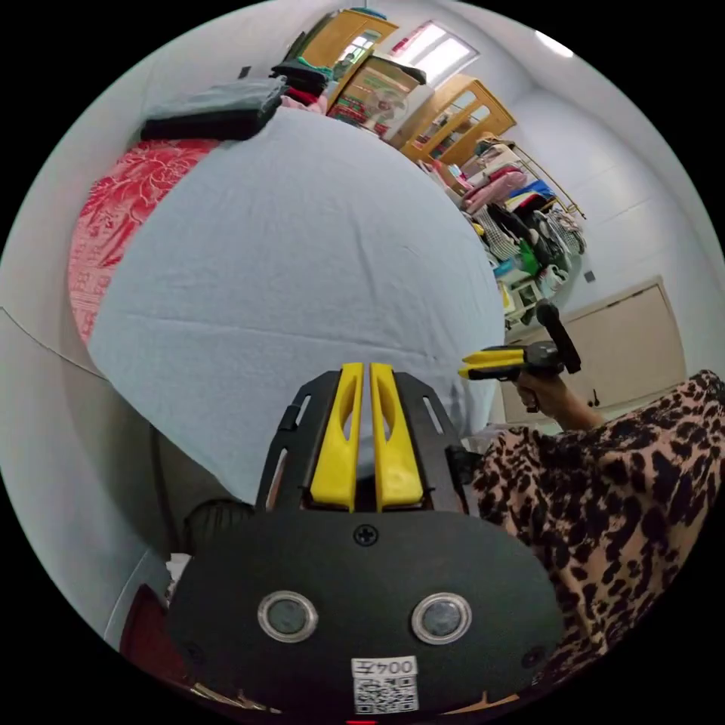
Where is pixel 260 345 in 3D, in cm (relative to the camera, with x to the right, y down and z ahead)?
(-12.2, -2.8, 23.0)

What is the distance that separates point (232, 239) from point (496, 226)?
1.916m

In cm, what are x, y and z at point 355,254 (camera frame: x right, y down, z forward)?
(-1.9, -20.2, 34.5)

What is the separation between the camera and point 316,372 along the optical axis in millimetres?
258

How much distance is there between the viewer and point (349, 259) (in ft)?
1.100

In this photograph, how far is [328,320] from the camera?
0.939 feet

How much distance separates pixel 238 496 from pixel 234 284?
0.808ft

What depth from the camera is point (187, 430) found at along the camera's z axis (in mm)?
168

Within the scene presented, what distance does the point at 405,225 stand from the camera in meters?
0.467

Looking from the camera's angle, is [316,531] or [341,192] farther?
[341,192]

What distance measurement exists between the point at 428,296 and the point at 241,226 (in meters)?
0.375

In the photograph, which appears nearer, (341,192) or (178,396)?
(178,396)

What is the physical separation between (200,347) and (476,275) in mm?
748

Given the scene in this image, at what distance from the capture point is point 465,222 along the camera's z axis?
75.7 cm

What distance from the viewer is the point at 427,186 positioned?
25.73 inches

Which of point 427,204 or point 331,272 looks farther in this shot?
point 427,204

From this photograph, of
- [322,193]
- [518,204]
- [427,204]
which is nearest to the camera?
[322,193]

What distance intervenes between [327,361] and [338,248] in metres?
0.203

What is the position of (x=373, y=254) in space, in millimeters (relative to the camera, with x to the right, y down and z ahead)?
(14, -216, 369)

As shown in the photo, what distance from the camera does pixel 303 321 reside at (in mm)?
266

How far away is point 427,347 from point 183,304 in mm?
382

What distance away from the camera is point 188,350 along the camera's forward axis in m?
0.185

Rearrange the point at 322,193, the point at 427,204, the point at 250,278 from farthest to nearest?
the point at 427,204
the point at 322,193
the point at 250,278
